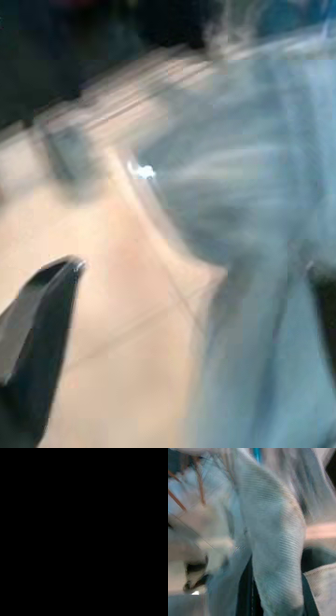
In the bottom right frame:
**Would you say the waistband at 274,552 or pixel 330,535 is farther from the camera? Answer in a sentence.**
In this photo, of the waistband at 274,552 and pixel 330,535, the more distant one is pixel 330,535.

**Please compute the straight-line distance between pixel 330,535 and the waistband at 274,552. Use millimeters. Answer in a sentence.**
The vector from pixel 330,535 to the waistband at 274,552 has a length of 987 mm.

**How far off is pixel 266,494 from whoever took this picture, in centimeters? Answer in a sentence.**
The distance from the camera to pixel 266,494 is 6.9 cm.

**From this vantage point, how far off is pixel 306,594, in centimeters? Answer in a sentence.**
Relative to the camera, pixel 306,594 sits at a depth of 6.2 cm.

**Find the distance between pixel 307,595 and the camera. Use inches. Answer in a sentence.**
The camera is separated from pixel 307,595 by 2.4 in.

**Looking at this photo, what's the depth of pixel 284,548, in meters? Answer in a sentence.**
The range from the camera to pixel 284,548 is 0.062 m.

